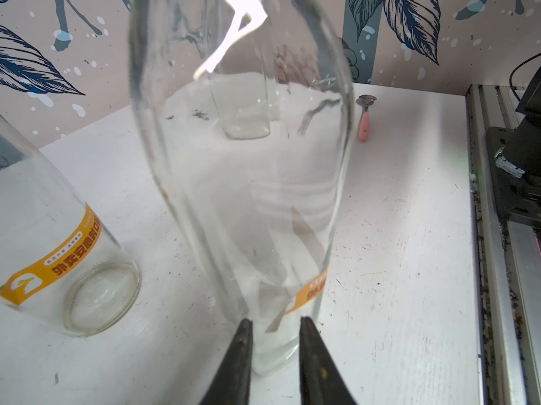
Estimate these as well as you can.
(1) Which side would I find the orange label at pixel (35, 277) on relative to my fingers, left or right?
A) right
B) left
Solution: B
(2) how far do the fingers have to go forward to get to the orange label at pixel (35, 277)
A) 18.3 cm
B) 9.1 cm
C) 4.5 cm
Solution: C
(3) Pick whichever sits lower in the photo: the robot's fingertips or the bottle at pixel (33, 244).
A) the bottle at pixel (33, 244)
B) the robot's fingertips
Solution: B
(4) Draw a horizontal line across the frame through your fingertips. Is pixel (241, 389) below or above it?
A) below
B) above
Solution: A
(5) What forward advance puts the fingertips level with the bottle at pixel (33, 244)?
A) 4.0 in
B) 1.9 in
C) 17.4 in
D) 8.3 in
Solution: B
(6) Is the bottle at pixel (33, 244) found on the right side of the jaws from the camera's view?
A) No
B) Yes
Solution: A
